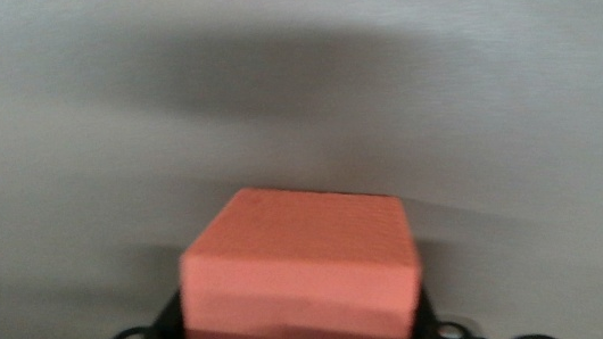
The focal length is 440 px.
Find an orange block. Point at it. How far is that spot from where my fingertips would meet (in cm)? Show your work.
Where the fingertips would meet: at (304, 291), depth ≈ 16.4 cm
Orange block: at (302, 280), depth ≈ 11.5 cm
Ahead = object depth - fingertip depth = 11.5 - 16.4 = -4.9 cm
Right of the fingertips ≈ 0.2 cm
Down from the fingertips ≈ -2.1 cm
Distance = √(ahead² + right² + down²) = √((-4.9)² + 0.2² + (-2.1)²) = 5.3 cm
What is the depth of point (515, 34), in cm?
15.2
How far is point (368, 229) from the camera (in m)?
0.139
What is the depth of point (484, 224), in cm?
16.4
